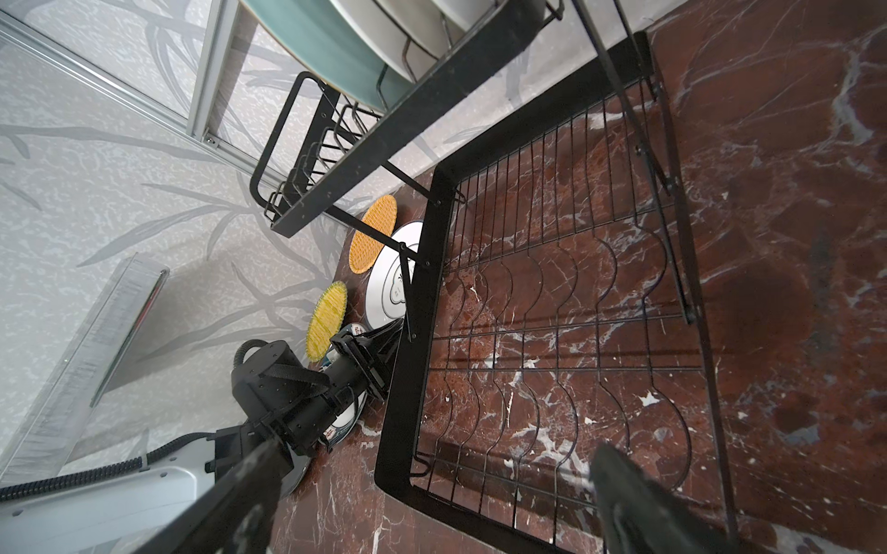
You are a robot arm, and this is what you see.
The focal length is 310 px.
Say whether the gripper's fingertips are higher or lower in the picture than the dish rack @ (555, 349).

Lower

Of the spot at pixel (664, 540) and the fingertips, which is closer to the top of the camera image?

The fingertips

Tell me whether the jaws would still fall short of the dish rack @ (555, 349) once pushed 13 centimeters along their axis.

Yes

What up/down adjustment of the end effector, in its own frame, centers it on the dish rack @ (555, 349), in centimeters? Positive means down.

11.1

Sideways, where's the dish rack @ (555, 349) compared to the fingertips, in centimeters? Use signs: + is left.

-12.1

